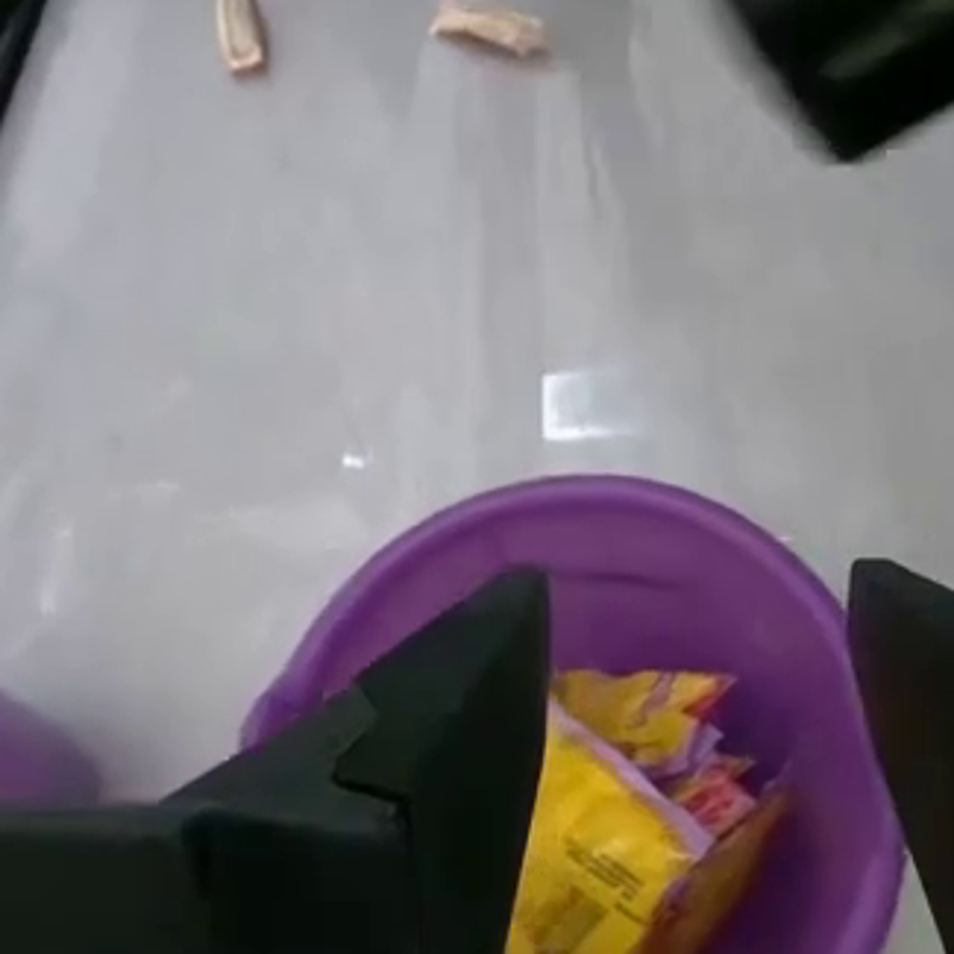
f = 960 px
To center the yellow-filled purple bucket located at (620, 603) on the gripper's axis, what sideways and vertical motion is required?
left by 0.8 centimetres, down by 9.8 centimetres
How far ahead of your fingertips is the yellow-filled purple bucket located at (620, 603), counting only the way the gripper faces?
18.1 centimetres
